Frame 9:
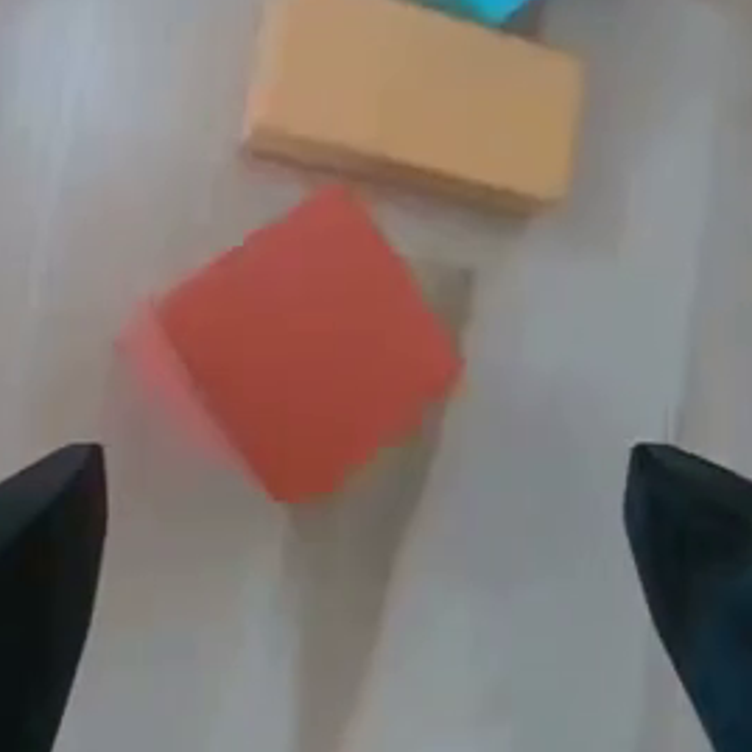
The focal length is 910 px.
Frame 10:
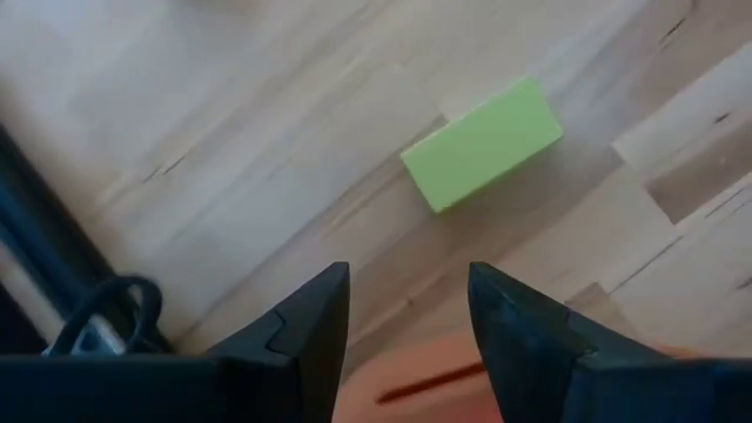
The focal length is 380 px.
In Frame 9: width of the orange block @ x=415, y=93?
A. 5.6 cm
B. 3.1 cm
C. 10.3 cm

B

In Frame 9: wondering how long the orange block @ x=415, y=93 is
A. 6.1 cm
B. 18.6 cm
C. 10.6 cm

A

